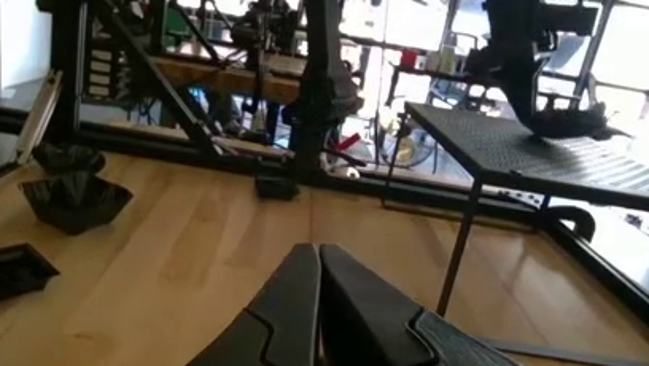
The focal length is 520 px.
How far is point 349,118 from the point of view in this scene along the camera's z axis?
0.788 metres

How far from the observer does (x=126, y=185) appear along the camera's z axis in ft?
2.084

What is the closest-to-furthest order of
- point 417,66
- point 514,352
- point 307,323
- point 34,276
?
point 307,323 → point 34,276 → point 514,352 → point 417,66

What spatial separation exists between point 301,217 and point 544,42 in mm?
342

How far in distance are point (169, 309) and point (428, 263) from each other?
306 mm

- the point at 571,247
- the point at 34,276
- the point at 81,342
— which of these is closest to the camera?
the point at 81,342

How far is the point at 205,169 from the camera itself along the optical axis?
0.757m

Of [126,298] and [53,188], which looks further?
[53,188]

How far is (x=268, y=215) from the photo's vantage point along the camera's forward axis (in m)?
0.636

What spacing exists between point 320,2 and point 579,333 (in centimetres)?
50.2

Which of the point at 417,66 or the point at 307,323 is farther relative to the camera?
the point at 417,66

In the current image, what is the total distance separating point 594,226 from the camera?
734 millimetres

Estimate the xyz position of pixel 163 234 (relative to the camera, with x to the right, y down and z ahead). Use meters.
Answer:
(-0.169, 0.054, 0.527)

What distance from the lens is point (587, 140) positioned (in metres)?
0.633

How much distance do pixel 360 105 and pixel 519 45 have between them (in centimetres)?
26.0

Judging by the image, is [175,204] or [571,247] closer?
[175,204]

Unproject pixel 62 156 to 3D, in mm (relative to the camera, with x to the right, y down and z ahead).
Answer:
(-312, -31, 591)

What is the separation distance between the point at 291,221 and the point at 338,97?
0.199 metres

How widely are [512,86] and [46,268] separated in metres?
0.507

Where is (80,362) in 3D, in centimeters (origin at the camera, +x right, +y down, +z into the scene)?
(-16.2, 11.9, 32.8)

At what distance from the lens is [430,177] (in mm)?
852

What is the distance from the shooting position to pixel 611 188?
0.416 m

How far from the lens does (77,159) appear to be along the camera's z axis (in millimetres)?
590
